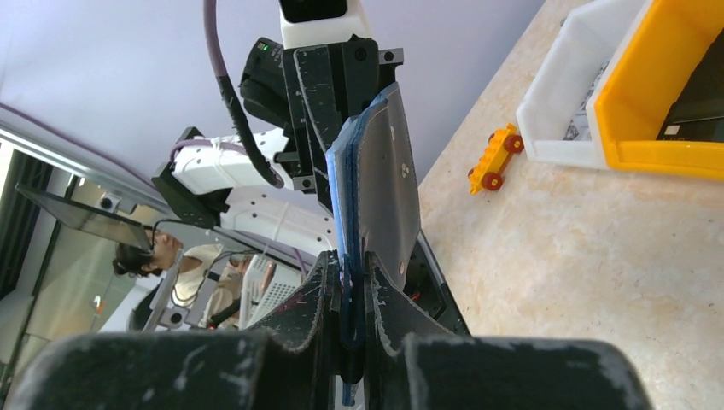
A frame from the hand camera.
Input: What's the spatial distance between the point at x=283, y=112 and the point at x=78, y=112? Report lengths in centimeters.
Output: 67.7 centimetres.
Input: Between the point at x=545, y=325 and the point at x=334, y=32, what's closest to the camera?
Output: The point at x=334, y=32.
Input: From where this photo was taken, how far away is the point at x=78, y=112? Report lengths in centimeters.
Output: 75.5 centimetres.
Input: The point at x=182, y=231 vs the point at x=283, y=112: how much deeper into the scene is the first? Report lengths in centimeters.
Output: 52.3 centimetres.
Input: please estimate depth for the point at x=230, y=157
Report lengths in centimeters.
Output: 44.8 centimetres.
